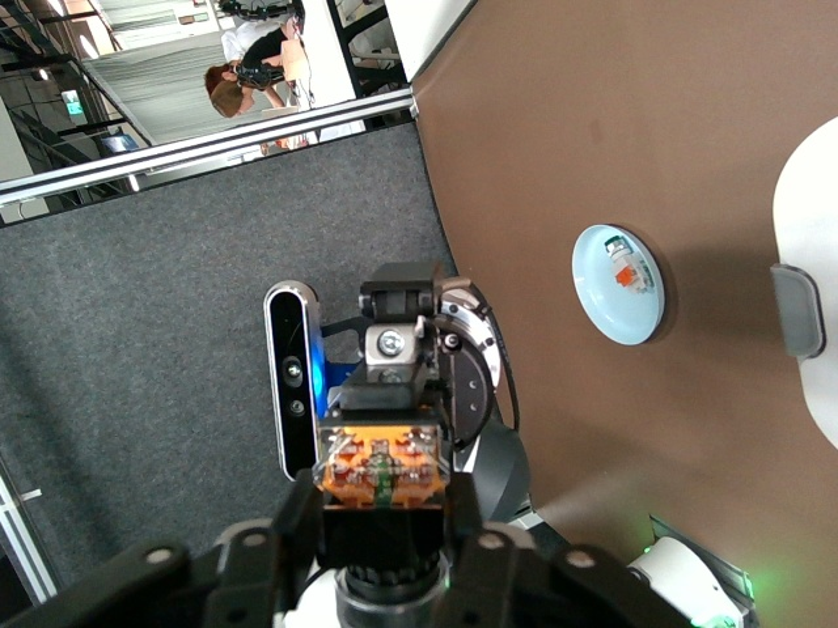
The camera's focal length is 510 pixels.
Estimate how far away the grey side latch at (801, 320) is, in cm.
34.7
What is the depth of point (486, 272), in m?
1.198
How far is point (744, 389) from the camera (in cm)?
59.9
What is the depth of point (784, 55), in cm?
44.0
